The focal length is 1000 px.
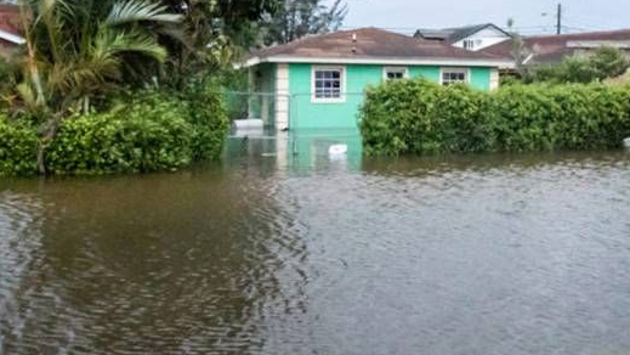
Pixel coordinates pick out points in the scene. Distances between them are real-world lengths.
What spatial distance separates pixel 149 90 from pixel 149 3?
173 cm

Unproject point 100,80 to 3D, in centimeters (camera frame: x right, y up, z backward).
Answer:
(-407, 183, -1901)

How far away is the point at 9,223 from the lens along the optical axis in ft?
40.8

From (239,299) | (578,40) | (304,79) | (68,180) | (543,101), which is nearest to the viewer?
(239,299)

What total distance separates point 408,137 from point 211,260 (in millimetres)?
12920

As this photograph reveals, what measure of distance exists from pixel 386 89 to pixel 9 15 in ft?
32.4

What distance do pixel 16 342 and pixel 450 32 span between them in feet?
168

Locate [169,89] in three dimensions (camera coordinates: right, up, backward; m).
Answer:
(-2.96, 1.79, -20.36)

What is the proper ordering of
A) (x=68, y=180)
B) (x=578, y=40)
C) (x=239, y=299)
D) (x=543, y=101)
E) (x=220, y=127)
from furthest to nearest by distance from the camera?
(x=578, y=40), (x=543, y=101), (x=220, y=127), (x=68, y=180), (x=239, y=299)

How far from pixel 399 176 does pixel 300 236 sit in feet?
22.0

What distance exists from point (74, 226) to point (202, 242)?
75.2 inches

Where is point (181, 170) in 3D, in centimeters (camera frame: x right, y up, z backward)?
(-246, 12, -1846)

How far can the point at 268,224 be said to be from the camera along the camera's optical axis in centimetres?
1267

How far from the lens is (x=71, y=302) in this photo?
28.0ft

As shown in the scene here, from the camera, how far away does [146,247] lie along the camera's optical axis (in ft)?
36.0

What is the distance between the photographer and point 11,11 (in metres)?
27.3

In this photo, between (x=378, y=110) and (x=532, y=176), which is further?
(x=378, y=110)

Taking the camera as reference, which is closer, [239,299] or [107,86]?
[239,299]

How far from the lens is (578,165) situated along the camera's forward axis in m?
20.4

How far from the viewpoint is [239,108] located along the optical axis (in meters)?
35.0

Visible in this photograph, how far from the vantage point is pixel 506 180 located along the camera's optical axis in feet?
58.0

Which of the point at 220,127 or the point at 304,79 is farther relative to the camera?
the point at 304,79

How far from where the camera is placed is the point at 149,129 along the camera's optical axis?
58.1 feet
